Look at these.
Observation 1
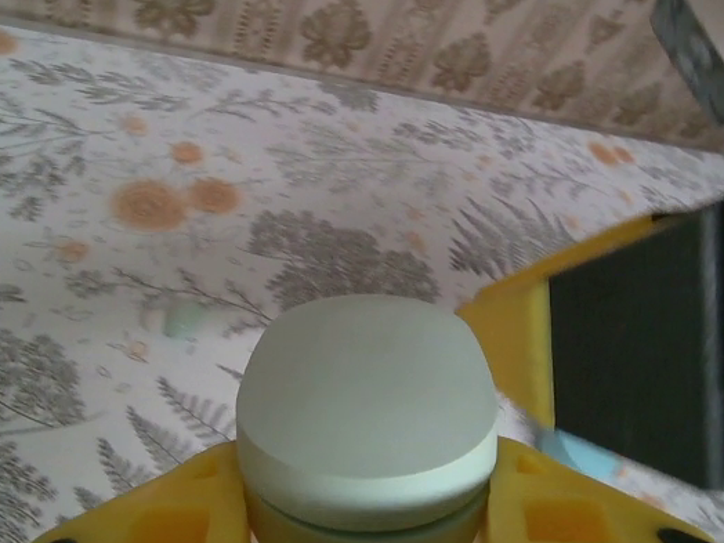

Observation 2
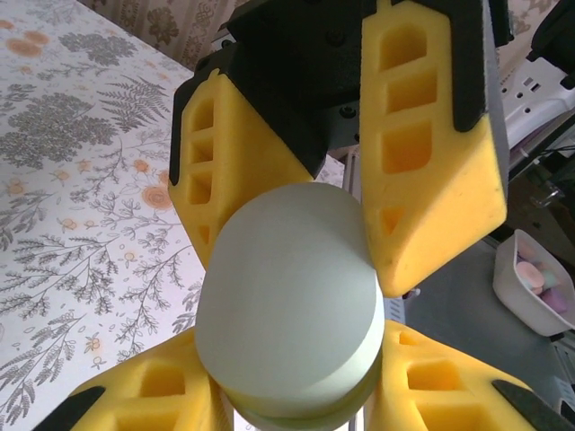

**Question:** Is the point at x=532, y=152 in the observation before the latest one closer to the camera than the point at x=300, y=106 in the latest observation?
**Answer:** Nope.

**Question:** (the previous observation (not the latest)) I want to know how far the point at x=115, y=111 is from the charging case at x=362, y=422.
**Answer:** 343 mm.

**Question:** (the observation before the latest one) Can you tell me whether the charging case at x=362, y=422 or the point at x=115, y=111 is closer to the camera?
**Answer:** The charging case at x=362, y=422.

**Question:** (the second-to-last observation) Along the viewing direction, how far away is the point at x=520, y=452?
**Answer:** 82 mm.

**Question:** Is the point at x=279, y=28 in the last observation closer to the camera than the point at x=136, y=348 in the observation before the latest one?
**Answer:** Yep.

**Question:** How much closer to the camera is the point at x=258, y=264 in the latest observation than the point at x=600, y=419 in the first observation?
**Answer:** 41 mm.

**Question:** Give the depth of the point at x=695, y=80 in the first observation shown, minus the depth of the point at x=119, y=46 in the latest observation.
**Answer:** -468 mm.

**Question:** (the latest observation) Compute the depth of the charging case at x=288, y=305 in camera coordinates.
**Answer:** 72 mm.

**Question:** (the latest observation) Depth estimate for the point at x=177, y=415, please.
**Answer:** 56 mm.

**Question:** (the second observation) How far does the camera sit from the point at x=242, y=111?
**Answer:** 116 mm.

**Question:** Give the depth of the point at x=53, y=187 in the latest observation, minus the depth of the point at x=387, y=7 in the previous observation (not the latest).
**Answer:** -101 mm.

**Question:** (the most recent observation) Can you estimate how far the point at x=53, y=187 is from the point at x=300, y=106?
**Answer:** 347 mm.

